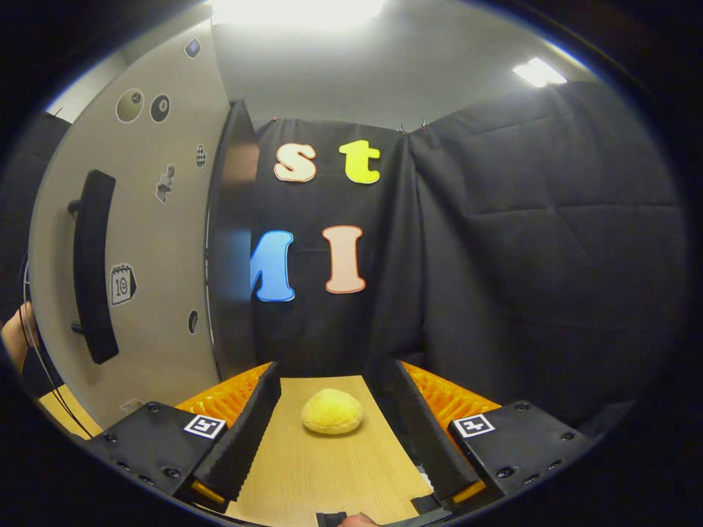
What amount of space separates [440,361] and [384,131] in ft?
3.891

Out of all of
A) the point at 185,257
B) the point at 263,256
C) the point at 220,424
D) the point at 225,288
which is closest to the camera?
the point at 220,424

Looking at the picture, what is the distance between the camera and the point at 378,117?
3.362 feet

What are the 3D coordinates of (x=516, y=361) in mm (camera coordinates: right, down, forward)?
(531, 342, 545)

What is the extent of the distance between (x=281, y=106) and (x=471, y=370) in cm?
155.9

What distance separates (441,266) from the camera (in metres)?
0.809

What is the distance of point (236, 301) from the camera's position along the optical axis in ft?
1.634

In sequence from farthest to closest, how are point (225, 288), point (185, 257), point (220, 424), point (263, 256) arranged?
point (263, 256)
point (225, 288)
point (185, 257)
point (220, 424)

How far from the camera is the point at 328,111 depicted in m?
0.973

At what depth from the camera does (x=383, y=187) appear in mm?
930

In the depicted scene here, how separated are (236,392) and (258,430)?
0.026 metres

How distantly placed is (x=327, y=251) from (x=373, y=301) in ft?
0.898

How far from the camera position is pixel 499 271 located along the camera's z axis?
25.21 inches

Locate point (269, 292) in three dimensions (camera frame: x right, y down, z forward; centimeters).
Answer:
(-29.1, 11.6, 78.9)

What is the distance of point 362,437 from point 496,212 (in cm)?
81.4

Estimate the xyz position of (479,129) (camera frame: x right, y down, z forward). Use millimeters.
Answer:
(500, -580, 661)

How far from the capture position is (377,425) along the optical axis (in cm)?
44.4

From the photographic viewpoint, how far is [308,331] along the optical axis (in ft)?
2.685

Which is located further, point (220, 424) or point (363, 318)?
point (363, 318)

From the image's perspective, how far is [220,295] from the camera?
376 millimetres

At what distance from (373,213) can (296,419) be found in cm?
83.9

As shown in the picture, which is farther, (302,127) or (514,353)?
(302,127)
